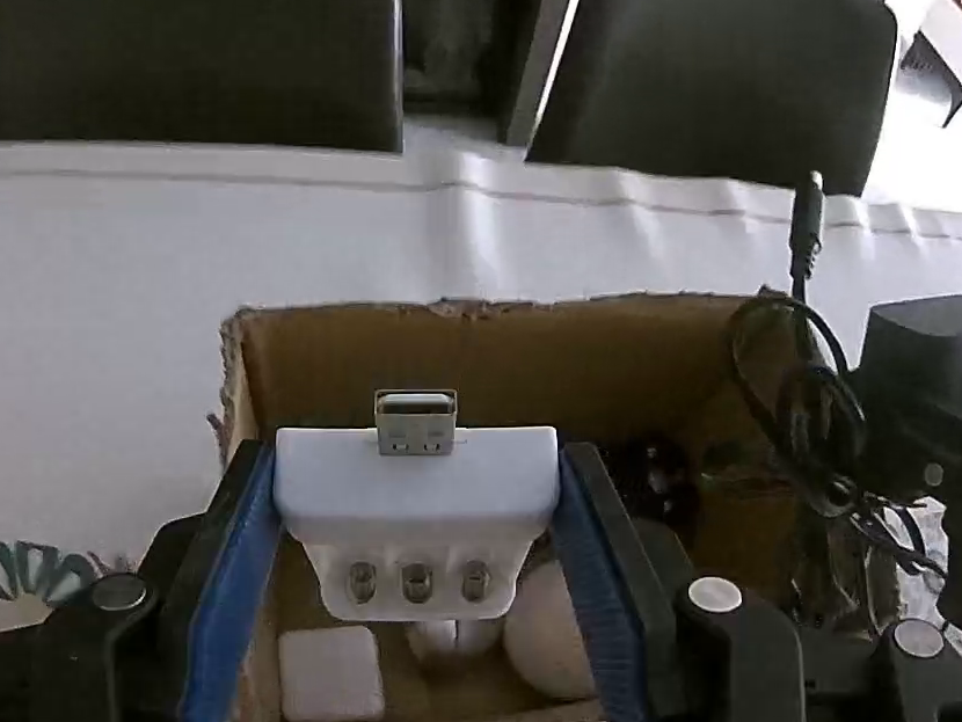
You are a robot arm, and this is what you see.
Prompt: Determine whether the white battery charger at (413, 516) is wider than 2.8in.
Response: Nope.

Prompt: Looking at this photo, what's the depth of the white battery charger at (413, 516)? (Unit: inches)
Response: ~4.1in.

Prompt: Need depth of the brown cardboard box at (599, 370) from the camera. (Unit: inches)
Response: ~11.8in.

